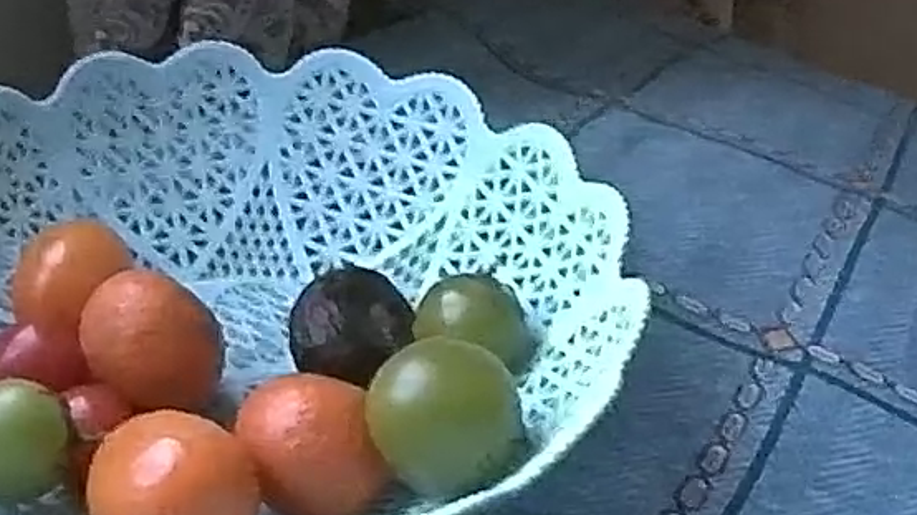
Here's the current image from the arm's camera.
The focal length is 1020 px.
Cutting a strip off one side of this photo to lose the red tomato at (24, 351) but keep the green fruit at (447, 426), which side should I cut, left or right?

Left.

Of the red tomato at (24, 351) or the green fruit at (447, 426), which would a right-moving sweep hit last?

The green fruit.

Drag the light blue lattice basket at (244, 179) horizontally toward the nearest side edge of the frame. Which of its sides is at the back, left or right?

Right.

